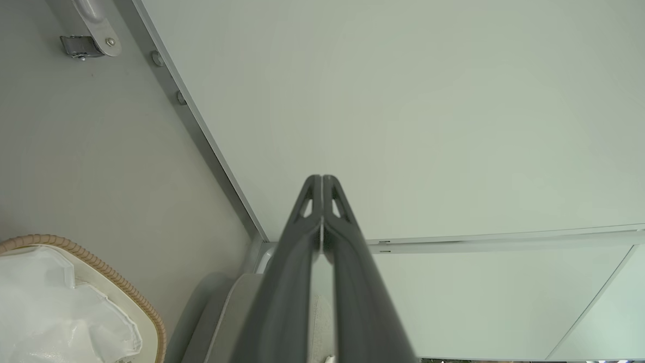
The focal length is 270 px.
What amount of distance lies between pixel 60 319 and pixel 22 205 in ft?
0.558

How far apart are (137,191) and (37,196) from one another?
17.3cm

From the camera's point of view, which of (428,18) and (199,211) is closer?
(428,18)

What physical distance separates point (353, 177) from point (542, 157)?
42.3 centimetres

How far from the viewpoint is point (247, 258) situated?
93.1cm

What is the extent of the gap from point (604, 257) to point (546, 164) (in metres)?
0.439

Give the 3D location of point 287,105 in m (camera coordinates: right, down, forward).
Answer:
(-0.078, -0.171, 0.587)

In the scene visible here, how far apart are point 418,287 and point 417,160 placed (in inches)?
22.14

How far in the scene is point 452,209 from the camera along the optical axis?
2.411ft

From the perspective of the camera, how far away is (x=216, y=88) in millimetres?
579

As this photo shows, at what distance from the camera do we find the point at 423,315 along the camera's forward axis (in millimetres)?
1104

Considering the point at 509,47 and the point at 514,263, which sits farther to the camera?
the point at 514,263

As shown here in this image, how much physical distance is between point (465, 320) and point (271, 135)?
3.514ft

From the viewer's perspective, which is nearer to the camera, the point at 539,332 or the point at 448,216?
the point at 448,216

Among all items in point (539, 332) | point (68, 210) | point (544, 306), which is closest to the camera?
point (68, 210)

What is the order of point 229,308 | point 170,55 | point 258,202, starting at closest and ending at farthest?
point 170,55
point 229,308
point 258,202

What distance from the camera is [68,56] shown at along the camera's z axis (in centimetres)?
41.1

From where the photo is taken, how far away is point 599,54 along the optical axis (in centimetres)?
43.5

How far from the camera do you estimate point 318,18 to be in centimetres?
46.6

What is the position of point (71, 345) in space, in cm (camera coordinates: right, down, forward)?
(-36.0, 23.8, 35.6)

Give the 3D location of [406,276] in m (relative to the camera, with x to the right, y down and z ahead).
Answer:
(0.296, 0.331, 0.951)

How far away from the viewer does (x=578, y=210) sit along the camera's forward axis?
0.666 m

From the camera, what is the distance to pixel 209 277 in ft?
2.383
